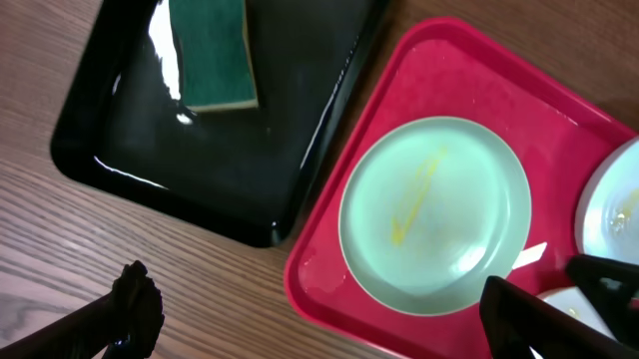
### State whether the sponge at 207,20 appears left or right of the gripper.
For the sponge at 207,20, it's left.

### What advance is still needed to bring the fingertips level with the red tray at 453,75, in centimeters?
Estimated 24.0 cm.

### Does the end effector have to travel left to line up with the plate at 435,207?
no

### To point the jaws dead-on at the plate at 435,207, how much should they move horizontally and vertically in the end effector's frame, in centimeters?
Go 11.1 cm to the right and 8.8 cm down.

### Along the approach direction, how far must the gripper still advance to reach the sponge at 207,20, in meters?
0.197 m along the approach axis.

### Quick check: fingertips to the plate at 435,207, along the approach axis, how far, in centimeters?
Approx. 19.7 cm.

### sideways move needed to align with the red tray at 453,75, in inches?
It comes to 4.8 in to the right.

